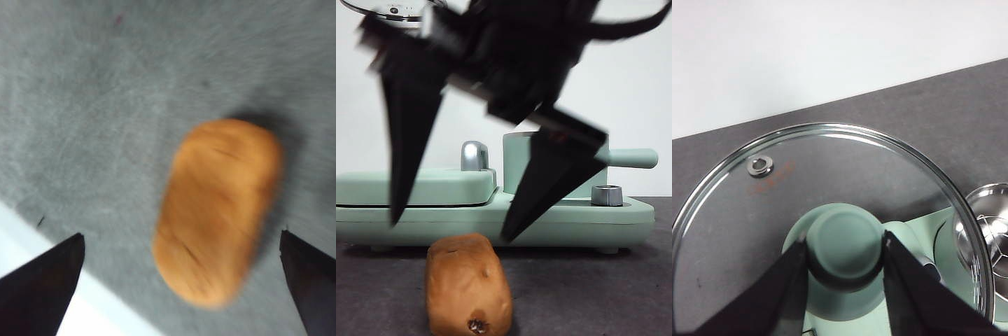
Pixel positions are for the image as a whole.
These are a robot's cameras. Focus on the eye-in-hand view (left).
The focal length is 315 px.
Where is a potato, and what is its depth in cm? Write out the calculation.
Pixel: (218, 209)
Edge pixels: (182, 297), (243, 121)
Apparent size = √((243 - 182)² + (297 - 121)²) = 186 px
Actual size ≈ 8.1 cm
Depth = focal length × actual size / apparent size = 315 × 8.1 / 186 = 13.7 cm
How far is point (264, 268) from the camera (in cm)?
17.4
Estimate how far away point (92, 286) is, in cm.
20.4
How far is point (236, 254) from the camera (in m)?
0.130
